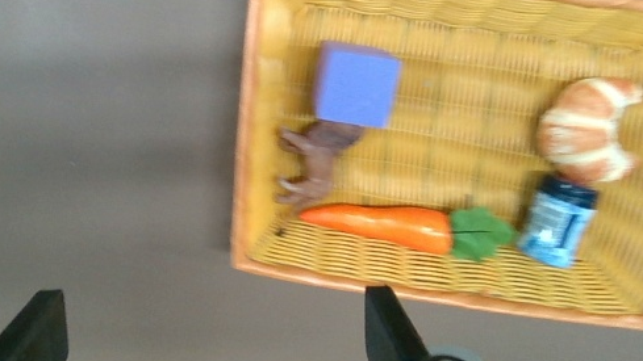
Based on the photo, the length of the blue can is estimated at 77 mm.
Looking through the camera, the brown basket is about 475 mm away.
